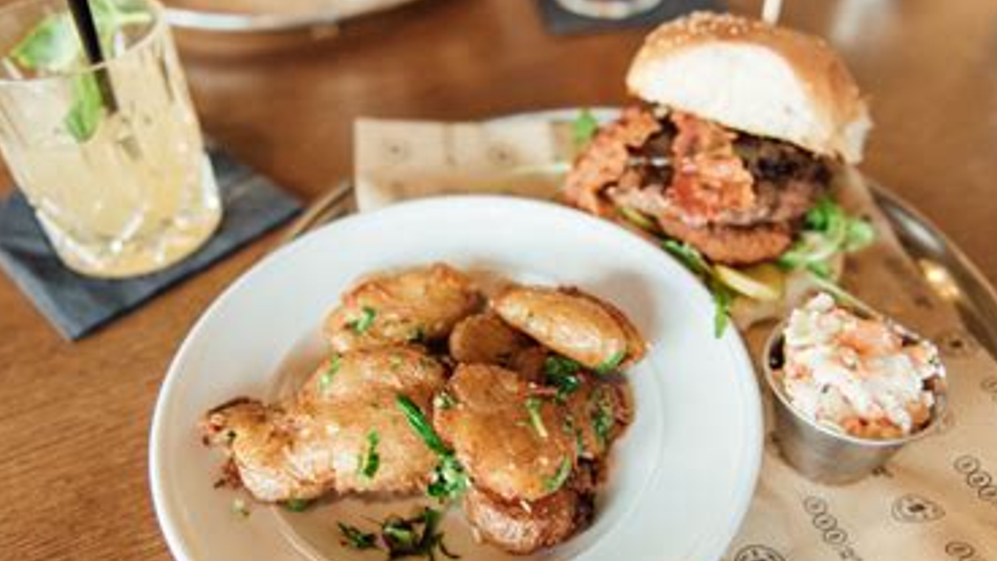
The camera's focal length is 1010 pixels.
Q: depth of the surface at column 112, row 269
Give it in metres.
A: Maybe 0.439 metres.
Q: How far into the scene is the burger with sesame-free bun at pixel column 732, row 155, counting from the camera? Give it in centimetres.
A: 43.0 centimetres or so.
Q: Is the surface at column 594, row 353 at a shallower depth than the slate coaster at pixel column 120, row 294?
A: yep
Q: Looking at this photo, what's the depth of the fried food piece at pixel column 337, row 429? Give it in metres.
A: Roughly 0.333 metres from the viewpoint.
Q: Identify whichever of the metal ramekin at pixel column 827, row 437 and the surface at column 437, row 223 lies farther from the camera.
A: I'd go with the surface at column 437, row 223.
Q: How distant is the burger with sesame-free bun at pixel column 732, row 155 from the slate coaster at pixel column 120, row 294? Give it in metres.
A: I'd say 0.266 metres.
